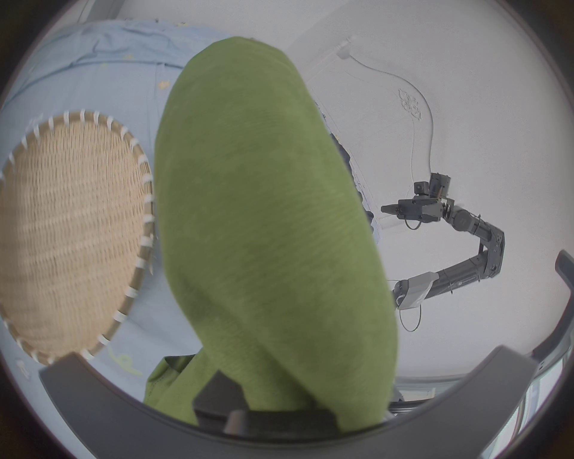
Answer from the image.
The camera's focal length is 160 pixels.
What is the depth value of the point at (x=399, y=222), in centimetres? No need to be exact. The camera is 89 centimetres from the point at (x=399, y=222).
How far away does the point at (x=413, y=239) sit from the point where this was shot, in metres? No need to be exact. I'd estimate 0.85 metres.
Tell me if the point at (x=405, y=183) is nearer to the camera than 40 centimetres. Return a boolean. False
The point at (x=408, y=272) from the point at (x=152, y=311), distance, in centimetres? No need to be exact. roughly 134 centimetres
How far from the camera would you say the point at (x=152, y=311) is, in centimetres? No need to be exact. The point at (x=152, y=311) sits about 15 centimetres away.
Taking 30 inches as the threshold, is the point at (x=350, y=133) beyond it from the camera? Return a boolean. True
